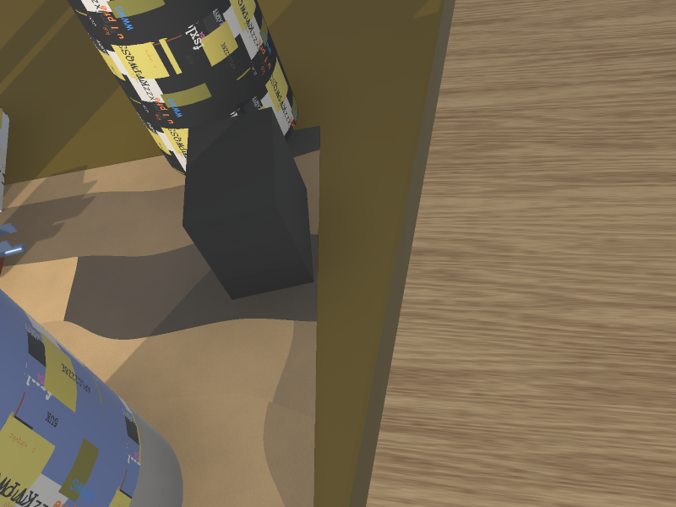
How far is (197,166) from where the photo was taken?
34.2cm

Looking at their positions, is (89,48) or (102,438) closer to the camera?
(102,438)

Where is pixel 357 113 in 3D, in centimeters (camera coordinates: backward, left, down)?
(-42.7, -1.1, -8.1)

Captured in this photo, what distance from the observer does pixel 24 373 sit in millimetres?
221

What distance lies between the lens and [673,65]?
1.364m

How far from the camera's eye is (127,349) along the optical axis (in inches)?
14.42

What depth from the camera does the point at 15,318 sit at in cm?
22.8

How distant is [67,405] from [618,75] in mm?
1355

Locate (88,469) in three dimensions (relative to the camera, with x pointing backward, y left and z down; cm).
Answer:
(-24.9, 8.5, 7.3)

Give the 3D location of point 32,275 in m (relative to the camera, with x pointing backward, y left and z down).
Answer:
(-0.414, 0.172, 0.012)

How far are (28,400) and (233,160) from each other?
0.152 m

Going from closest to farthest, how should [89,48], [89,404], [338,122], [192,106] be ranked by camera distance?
[89,404]
[192,106]
[338,122]
[89,48]

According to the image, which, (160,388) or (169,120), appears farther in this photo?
(169,120)

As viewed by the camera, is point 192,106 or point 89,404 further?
point 192,106

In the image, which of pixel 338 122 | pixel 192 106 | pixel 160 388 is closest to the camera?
pixel 160 388

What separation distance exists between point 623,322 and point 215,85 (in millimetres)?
890

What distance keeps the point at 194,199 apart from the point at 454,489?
79.4cm

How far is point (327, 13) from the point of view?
0.493 meters

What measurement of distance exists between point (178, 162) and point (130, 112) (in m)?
0.093

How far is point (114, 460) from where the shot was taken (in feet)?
0.864

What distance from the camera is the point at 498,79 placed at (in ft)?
4.784

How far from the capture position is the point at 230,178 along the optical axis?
1.086 ft

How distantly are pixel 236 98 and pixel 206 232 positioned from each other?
0.285 feet
